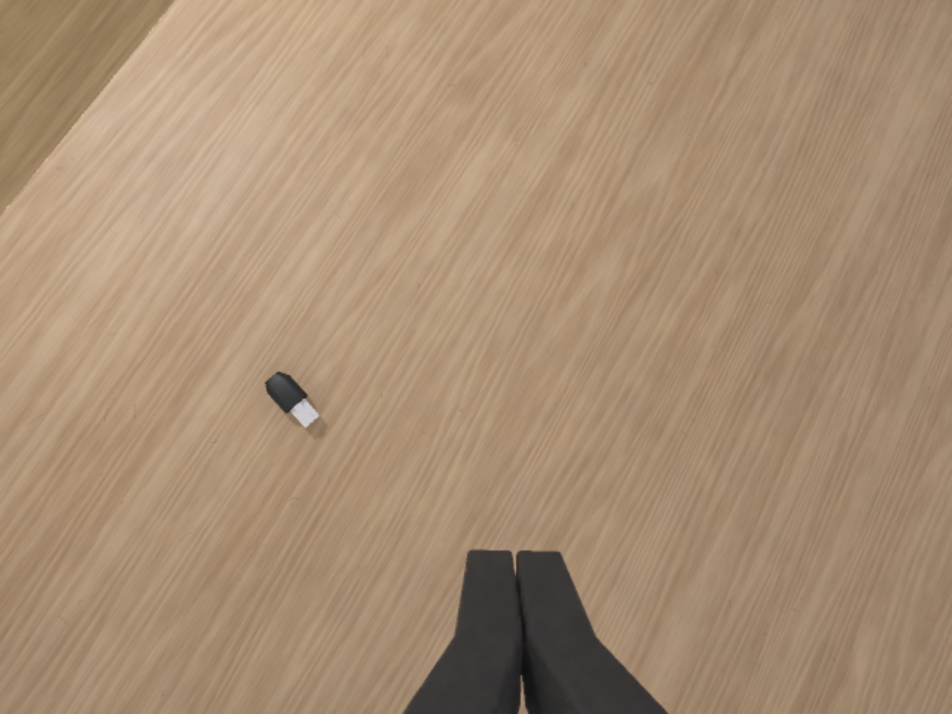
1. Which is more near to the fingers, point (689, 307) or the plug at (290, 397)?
the plug at (290, 397)
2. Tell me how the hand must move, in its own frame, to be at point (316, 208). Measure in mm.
left: 117 millimeters; up: 98 millimeters; forward: 280 millimeters
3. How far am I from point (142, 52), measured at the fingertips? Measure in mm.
approximately 419 millimeters
